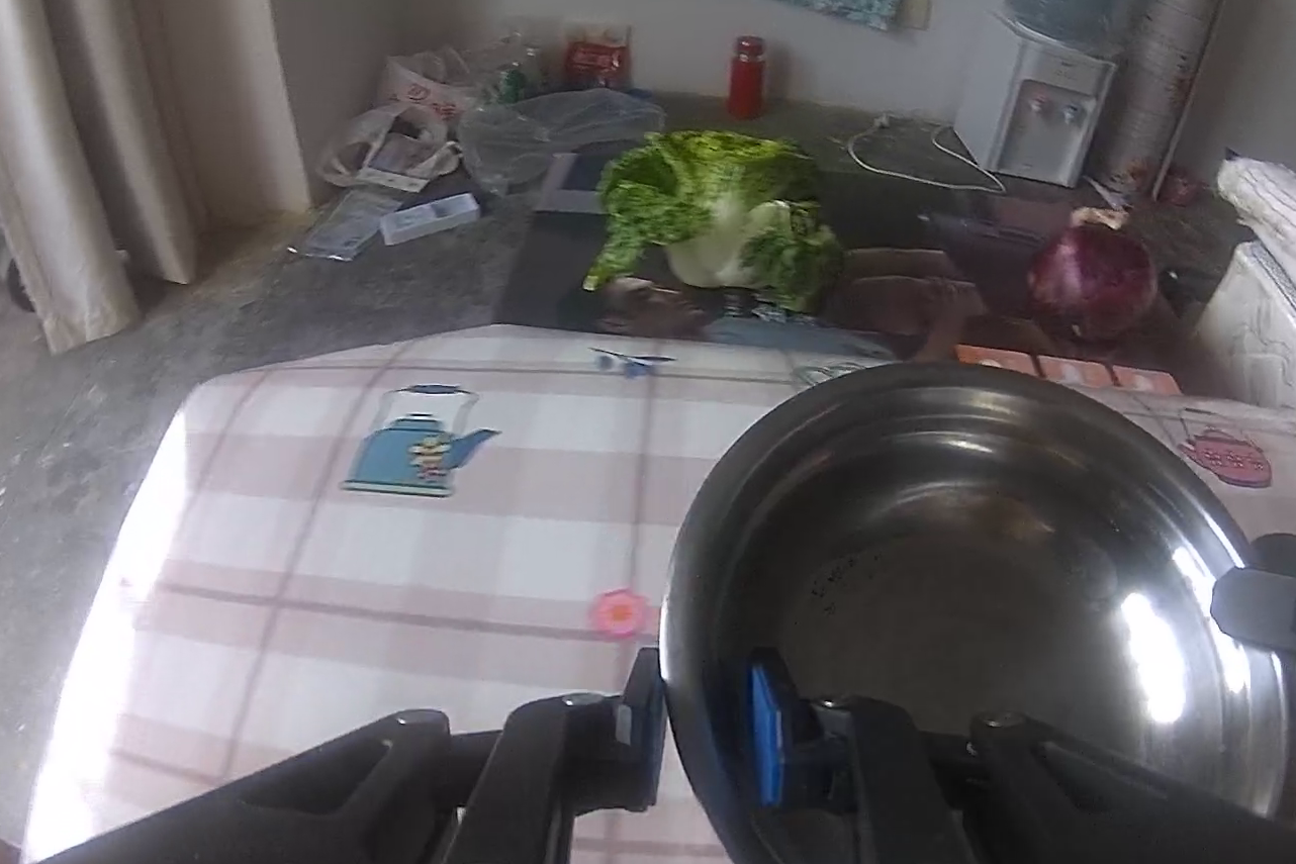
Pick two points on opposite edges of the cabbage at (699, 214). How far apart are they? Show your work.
True size ≈ 13.9 cm
Edges: (603, 204), (827, 228)
Size in the image = √((827 - 603)² + (228 - 204)²) = 225 px
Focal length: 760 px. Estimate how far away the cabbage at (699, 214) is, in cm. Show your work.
Depth = focal length × true size / size in the image = 760 × 13.9 / 225 = 47.0 cm
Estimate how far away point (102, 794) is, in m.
0.208
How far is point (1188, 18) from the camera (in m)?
1.270
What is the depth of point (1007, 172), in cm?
163.6
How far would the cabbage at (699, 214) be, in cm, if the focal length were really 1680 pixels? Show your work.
Depth = focal length × true size / size in the image = 1680 × 13.9 / 225 = 103.8 cm
